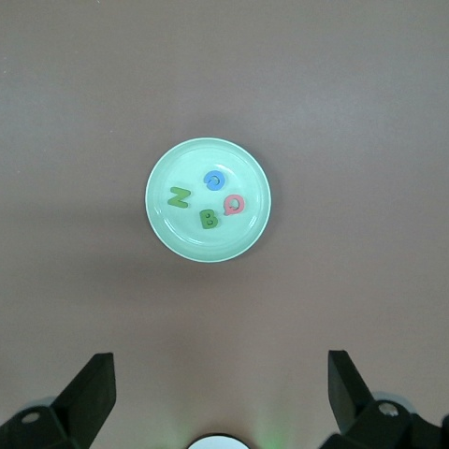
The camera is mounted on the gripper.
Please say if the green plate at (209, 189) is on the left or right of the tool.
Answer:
left
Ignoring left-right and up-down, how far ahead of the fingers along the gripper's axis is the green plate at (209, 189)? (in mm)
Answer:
437
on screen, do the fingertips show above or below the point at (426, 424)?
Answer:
above
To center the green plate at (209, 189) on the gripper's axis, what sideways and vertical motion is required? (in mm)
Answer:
left 44, up 69
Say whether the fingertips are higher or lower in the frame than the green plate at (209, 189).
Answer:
lower
